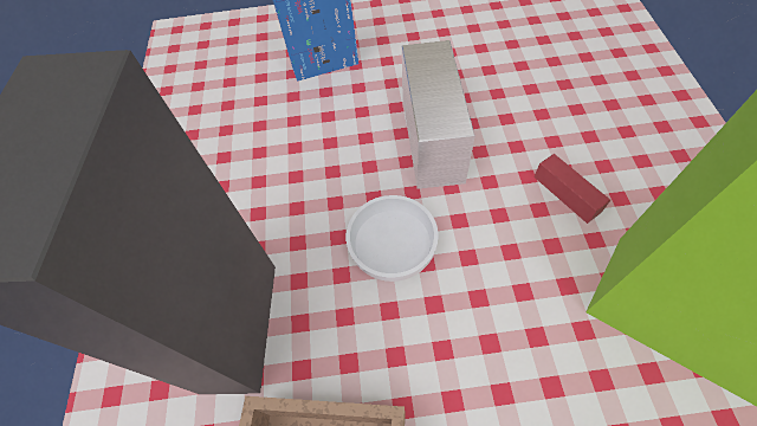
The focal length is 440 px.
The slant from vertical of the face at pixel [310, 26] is 0 deg.
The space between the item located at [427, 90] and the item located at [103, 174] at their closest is 12.7 centimeters.
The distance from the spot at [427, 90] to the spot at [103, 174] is 23.8 centimeters.
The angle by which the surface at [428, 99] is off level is 0 deg.
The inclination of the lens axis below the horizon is 59 deg.
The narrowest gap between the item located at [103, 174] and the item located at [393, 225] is 5.6 centimeters.
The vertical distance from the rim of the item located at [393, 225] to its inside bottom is 1.4 centimeters.
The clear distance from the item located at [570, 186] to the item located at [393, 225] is 9.5 centimeters.
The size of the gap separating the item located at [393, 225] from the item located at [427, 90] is 2.1 centimeters.
